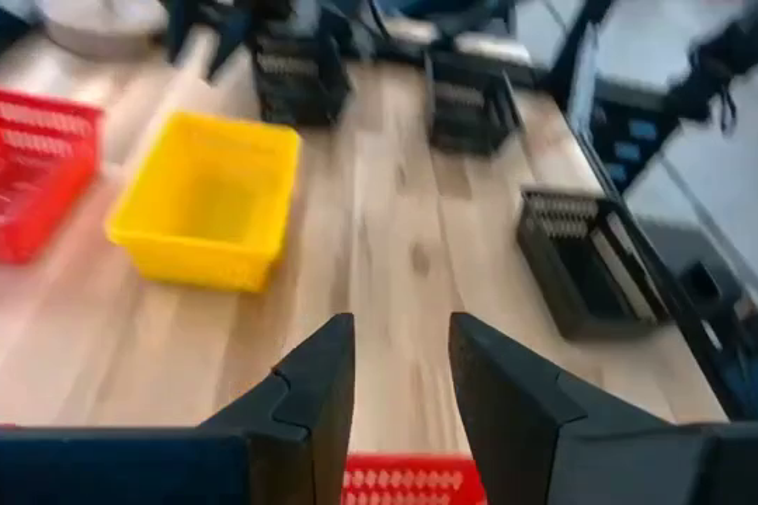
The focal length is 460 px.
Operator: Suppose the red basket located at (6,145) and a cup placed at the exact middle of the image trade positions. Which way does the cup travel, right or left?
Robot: left
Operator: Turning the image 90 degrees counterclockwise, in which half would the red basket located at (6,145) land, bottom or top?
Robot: bottom
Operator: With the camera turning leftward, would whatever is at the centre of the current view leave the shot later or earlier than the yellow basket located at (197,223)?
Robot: earlier
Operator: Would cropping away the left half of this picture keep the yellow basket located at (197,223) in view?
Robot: no
